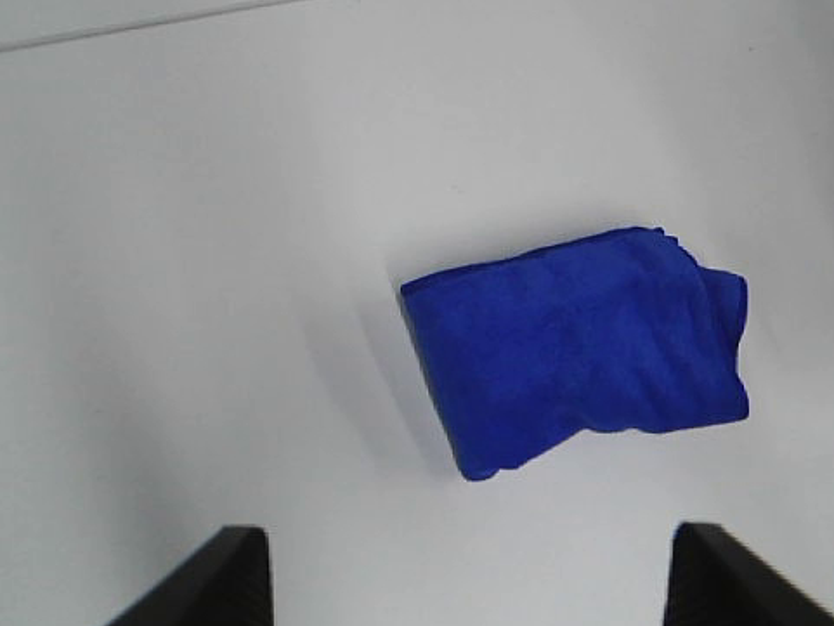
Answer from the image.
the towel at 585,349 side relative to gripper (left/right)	right
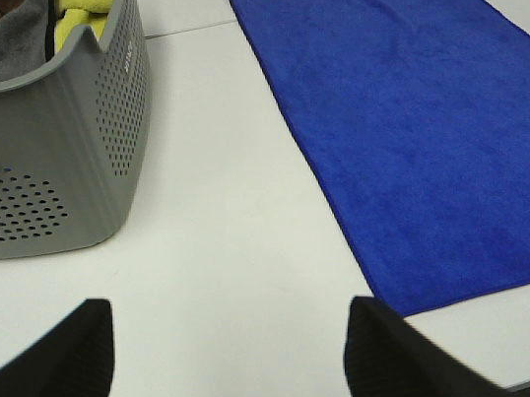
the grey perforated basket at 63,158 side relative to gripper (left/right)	left
